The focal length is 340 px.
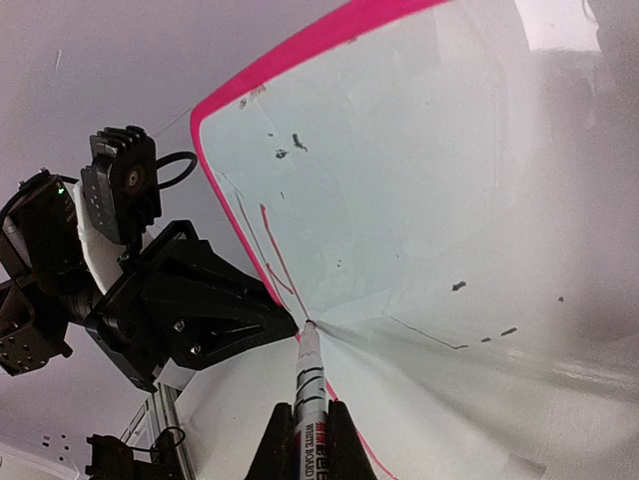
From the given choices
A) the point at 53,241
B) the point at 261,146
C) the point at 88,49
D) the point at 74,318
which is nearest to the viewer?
the point at 261,146

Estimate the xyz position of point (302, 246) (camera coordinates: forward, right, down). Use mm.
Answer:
(111, -3, 2)

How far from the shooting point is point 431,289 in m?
0.071

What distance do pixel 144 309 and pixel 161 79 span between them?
36.7cm

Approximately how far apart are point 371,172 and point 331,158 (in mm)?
11

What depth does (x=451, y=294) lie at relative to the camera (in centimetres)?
6.6

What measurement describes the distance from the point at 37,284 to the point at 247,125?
225mm

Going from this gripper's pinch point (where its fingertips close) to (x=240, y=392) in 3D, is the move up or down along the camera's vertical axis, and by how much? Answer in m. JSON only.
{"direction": "down", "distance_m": 0.167}

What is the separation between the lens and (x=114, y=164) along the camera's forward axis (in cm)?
12.9

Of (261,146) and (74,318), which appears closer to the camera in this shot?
(261,146)

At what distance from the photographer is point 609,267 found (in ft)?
0.114

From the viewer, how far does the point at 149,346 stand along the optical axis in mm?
176

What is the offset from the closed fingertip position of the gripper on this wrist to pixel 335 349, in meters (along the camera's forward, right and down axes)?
(0.047, 0.008, -0.005)

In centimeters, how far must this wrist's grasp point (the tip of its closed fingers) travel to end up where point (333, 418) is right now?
1.4

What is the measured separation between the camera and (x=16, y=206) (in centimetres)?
16.5

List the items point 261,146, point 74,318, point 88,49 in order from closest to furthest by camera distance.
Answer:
1. point 261,146
2. point 74,318
3. point 88,49

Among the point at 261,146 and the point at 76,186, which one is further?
the point at 76,186

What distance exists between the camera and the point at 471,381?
0.077 meters

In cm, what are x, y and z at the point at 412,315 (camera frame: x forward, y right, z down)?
(8.3, 2.5, 1.9)

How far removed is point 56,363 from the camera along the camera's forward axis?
1.513ft

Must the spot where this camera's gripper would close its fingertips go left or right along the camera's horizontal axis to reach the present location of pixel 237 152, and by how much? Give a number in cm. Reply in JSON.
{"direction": "left", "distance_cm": 2.7}

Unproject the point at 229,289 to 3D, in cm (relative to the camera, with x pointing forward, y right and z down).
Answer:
(17.8, -4.4, 2.6)

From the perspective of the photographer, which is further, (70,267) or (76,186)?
(70,267)

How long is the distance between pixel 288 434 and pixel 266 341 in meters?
0.104

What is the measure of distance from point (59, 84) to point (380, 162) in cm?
48.5

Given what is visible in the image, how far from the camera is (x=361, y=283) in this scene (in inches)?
3.70

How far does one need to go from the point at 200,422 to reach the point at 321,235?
0.517m
